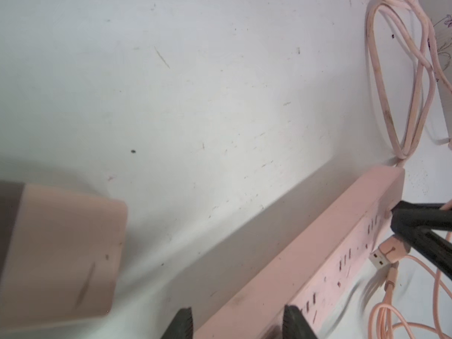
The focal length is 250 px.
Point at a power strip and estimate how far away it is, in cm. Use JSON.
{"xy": [307, 276], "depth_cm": 13.2}
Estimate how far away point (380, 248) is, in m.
0.19
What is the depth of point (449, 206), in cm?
16.1
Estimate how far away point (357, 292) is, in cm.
22.8
